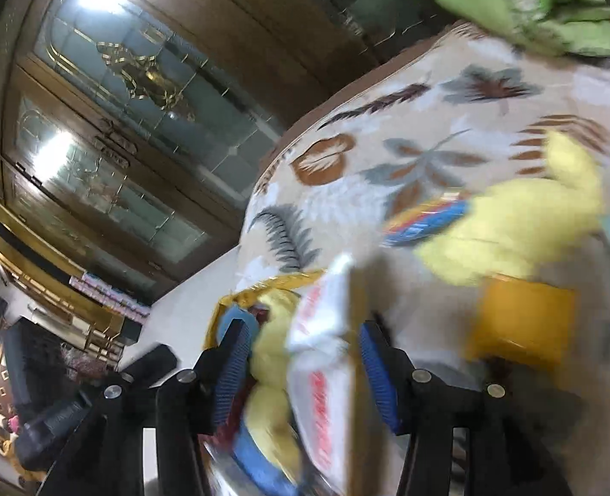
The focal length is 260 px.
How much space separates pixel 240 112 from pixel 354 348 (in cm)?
102.5

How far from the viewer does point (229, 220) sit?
54.54 inches

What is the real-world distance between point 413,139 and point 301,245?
20.1 cm

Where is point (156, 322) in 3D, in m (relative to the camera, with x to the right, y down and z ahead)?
(-1.237, 0.609, 1.891)

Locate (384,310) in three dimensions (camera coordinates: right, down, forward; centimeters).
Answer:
(6.8, 5.3, 21.5)

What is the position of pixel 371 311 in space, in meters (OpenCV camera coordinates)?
(0.058, 0.055, 0.219)

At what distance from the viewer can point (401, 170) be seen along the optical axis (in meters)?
0.285

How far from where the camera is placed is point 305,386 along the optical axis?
17.1 centimetres

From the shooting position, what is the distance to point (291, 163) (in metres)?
0.477

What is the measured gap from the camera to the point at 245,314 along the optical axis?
0.783ft

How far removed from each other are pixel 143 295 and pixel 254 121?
1988mm

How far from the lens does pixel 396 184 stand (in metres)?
0.277

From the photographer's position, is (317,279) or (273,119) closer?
(317,279)

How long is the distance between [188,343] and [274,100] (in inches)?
52.04

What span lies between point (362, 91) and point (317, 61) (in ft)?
1.505

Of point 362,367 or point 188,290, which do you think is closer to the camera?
point 362,367

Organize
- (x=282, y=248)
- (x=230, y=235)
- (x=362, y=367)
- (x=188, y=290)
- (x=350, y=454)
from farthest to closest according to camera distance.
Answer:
(x=188, y=290) → (x=230, y=235) → (x=282, y=248) → (x=362, y=367) → (x=350, y=454)

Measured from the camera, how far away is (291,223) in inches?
14.40

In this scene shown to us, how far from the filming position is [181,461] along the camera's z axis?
0.042 metres

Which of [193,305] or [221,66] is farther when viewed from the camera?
[193,305]

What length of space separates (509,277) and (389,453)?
0.153 metres

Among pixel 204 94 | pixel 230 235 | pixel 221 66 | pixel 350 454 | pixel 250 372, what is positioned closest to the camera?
pixel 350 454

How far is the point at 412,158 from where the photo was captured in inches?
11.14
